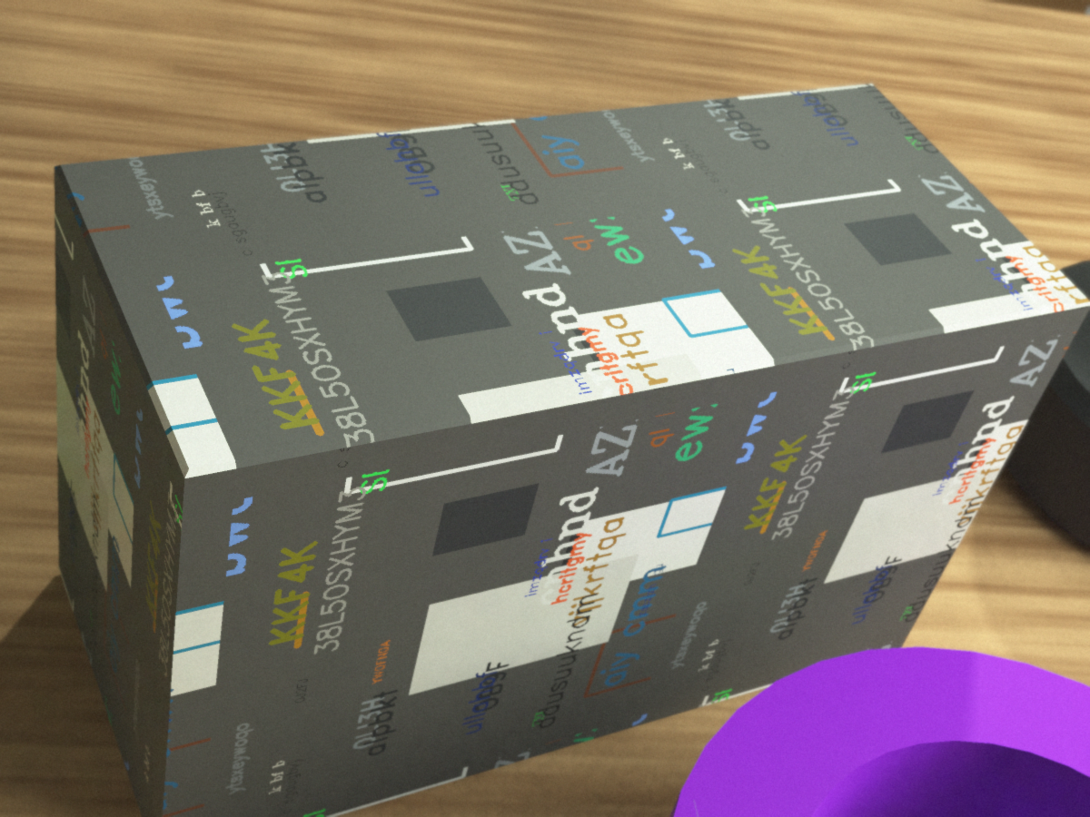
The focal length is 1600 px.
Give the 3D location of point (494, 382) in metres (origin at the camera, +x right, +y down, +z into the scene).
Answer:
(-0.007, -0.004, 0.233)

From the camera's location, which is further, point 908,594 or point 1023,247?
point 908,594

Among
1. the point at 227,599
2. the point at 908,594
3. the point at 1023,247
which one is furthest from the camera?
the point at 908,594

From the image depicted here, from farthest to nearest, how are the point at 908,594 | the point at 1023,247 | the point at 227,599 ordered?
the point at 908,594 > the point at 1023,247 > the point at 227,599

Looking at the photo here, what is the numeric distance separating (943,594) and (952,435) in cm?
8.0

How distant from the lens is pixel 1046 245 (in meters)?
0.474

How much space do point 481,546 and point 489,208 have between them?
2.23 inches

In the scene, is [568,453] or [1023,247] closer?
[568,453]

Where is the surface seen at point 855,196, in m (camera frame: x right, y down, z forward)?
(0.056, -0.038, 0.289)

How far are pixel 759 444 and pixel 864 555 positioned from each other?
0.055 metres

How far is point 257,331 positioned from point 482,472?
3.9 centimetres

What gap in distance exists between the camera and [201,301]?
233 mm

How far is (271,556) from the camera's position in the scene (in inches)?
8.97

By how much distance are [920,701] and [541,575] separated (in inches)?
2.71

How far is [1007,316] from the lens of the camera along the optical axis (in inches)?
10.69

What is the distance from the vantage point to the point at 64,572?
0.310 m

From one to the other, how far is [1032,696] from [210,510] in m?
0.148

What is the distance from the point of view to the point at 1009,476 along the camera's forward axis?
0.394 m

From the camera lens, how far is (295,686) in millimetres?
253

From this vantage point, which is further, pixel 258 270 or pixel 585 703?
pixel 585 703

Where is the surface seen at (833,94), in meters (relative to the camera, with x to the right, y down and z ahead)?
(0.057, -0.062, 0.314)

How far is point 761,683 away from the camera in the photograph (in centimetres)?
32.6

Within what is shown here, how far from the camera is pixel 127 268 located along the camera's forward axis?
0.235 meters
